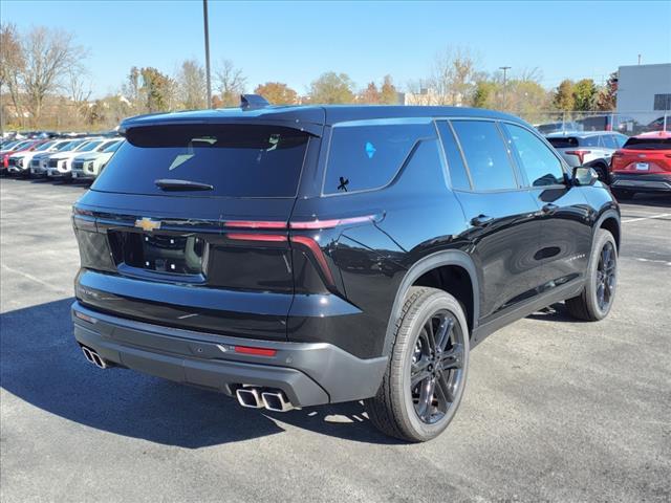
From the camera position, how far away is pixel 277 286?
2914 mm

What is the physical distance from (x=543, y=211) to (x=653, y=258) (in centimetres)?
487

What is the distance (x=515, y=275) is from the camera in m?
4.36

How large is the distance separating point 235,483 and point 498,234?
2173 mm

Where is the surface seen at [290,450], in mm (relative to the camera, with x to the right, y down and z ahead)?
(-246, 1098, 3557)

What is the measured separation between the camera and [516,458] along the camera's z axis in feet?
11.0

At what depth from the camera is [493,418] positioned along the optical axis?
151 inches

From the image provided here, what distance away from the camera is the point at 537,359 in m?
4.80

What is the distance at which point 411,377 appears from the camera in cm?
347

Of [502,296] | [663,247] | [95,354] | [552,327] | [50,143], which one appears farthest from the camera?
[50,143]

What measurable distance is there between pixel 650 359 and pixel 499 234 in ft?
5.62

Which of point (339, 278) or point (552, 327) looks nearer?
point (339, 278)

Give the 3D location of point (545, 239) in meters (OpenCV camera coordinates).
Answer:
(1.53, -0.09, 4.70)

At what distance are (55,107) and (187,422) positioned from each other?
69297 millimetres

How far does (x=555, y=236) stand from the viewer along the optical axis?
15.9 ft

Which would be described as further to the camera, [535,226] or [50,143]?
[50,143]

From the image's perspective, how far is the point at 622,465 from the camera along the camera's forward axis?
3.27m

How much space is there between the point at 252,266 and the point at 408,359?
0.97 metres

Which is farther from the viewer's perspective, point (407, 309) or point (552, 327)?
point (552, 327)

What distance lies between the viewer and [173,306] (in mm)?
3105

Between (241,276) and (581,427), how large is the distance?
2.18 meters

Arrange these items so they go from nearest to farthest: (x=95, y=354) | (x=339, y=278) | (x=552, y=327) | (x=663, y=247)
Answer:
(x=339, y=278) → (x=95, y=354) → (x=552, y=327) → (x=663, y=247)

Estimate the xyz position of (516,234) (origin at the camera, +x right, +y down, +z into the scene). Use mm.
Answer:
(1207, -115, 4297)
